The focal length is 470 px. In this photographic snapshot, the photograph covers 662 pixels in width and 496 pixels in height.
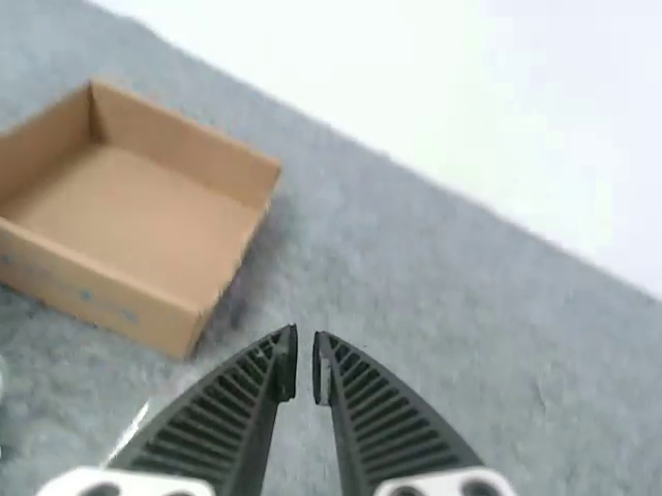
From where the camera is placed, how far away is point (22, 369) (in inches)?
9.47

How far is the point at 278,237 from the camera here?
0.362m

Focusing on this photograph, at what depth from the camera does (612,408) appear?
377mm

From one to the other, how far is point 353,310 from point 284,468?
12.1 centimetres

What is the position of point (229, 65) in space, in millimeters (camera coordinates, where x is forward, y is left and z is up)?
(520, 125, 204)

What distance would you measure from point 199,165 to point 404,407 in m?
0.302

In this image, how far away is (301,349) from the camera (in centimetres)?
30.5

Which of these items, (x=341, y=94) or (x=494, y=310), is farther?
(x=341, y=94)

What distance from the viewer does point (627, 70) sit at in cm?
41.9

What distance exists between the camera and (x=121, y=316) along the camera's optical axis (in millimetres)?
257

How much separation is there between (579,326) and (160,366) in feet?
1.164

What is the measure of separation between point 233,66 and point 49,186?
0.882 ft

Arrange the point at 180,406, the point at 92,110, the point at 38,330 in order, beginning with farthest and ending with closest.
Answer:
1. the point at 92,110
2. the point at 38,330
3. the point at 180,406

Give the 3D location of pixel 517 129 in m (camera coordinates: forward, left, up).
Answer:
(0.487, -0.184, 0.124)

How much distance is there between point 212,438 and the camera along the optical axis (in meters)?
0.085

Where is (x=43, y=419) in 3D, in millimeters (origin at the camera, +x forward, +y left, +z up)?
(229, 146, -84)

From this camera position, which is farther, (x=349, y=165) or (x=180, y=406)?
(x=349, y=165)

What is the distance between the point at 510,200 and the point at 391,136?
0.156m

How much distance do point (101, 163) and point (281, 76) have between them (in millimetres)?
244

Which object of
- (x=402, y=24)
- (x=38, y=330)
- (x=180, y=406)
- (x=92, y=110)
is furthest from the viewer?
(x=402, y=24)

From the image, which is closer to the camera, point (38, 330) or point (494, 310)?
point (38, 330)

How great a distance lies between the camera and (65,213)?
0.310 meters

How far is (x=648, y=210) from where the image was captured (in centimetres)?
49.4
